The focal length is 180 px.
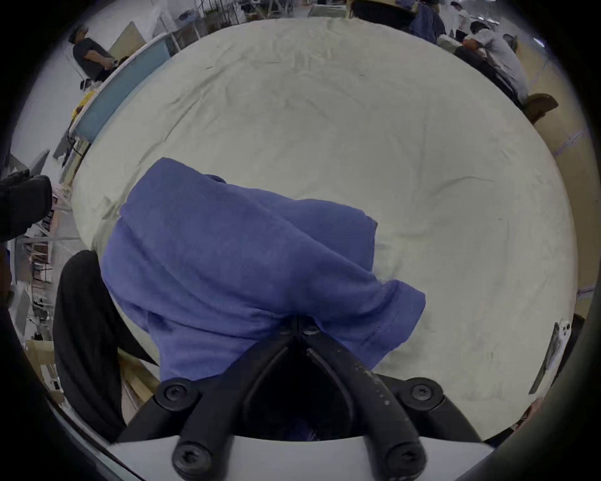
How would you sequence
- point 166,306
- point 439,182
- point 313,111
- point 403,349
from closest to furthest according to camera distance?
point 166,306
point 403,349
point 439,182
point 313,111

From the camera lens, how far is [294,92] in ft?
0.544

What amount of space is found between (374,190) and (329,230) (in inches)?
2.59

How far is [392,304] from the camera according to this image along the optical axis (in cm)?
9.1

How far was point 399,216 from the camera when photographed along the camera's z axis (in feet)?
0.407

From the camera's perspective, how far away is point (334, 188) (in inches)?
5.28

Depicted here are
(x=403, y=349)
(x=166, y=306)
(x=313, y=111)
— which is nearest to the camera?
(x=166, y=306)

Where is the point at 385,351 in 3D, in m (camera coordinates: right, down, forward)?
(0.054, 0.070, 0.091)

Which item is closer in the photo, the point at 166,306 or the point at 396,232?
the point at 166,306

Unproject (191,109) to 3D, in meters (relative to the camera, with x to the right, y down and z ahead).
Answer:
(-0.164, -0.198, 0.185)

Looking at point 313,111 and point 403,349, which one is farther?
point 313,111

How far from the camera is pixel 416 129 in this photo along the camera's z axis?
141mm

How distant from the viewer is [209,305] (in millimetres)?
85

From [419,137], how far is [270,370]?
0.746ft

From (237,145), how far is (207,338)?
168 mm

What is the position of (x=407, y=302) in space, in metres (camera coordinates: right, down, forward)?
(0.064, 0.037, 0.090)

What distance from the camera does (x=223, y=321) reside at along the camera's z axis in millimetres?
86

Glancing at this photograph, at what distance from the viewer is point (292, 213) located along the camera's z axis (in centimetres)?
9.6

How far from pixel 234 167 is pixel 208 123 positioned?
96mm

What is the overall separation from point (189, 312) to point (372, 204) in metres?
0.145

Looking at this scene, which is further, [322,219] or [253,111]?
[253,111]

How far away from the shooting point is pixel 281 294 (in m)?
0.085

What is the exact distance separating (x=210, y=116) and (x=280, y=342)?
253 mm
